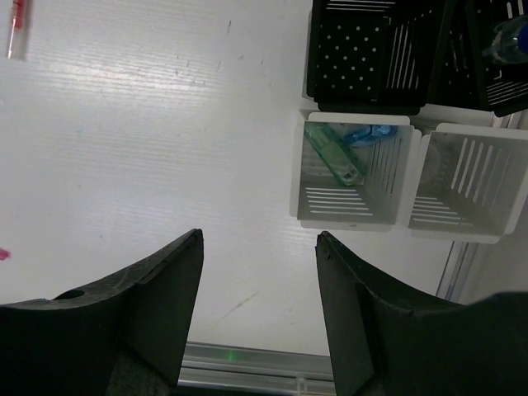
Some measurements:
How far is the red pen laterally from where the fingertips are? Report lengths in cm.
23.6 cm left
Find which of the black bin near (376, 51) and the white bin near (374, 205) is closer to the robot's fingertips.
The white bin
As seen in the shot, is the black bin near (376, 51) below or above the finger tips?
Above
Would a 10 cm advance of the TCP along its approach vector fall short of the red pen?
Yes
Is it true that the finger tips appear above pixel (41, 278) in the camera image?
Yes
